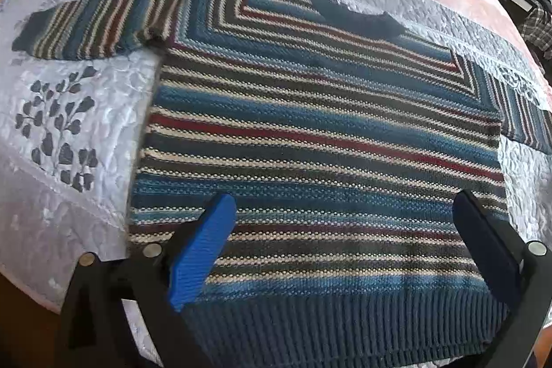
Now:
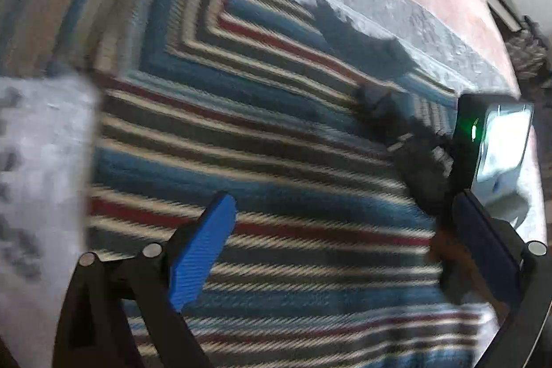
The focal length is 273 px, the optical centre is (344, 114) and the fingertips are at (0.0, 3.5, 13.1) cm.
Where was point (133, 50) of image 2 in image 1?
[182, 27]
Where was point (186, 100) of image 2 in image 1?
[224, 55]
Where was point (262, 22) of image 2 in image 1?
[273, 9]
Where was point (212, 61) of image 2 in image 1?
[240, 33]
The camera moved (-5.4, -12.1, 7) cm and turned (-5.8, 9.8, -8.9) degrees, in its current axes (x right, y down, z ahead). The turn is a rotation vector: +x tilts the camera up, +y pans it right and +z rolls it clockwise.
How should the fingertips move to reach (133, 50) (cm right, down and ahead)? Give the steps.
In image 1: (182, 27)
Lens distortion: too large to triangulate
Estimated depth ≈ 18.7 cm
Right of the camera ≈ -19.2 cm
Down from the camera ≈ -5.8 cm
Offset = (right, down, depth) − fingertips = (-19.2, -5.8, 18.7) − (0.0, 3.5, 13.1) = (-19.2, -9.3, 5.6) cm
Would closing now pinch that exact spot? no
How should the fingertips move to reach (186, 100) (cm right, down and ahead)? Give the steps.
In image 1: (224, 55)
Lens distortion: too large to triangulate
Estimated depth ≈ 20.5 cm
Right of the camera ≈ -13.5 cm
Down from the camera ≈ -1.2 cm
Offset = (right, down, depth) − fingertips = (-13.5, -1.2, 20.5) − (0.0, 3.5, 13.1) = (-13.5, -4.7, 7.4) cm
Would closing now pinch that exact spot? no
